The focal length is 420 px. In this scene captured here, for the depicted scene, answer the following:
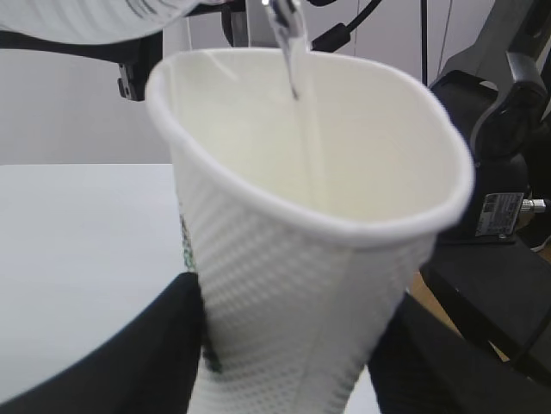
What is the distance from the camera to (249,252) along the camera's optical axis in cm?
7.6

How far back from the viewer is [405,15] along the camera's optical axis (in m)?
2.009

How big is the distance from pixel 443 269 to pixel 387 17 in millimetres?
1855

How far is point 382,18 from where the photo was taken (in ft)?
6.634

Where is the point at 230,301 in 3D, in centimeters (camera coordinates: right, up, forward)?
(-0.9, -2.2, 8.8)

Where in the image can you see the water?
(297,60)

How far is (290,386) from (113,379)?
0.130 feet

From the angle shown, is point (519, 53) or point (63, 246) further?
point (63, 246)

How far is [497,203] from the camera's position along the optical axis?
0.445 m

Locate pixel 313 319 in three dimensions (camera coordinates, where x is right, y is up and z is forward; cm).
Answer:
(0.7, -2.4, 7.9)

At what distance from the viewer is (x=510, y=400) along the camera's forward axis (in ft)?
0.206

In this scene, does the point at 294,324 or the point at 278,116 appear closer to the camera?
the point at 294,324

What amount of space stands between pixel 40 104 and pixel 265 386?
0.913 metres

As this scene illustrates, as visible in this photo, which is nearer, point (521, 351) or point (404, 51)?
point (521, 351)

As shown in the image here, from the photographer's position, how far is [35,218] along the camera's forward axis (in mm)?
549

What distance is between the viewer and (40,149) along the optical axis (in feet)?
2.912

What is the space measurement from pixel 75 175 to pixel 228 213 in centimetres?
65.5

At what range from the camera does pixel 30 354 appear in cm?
36.5
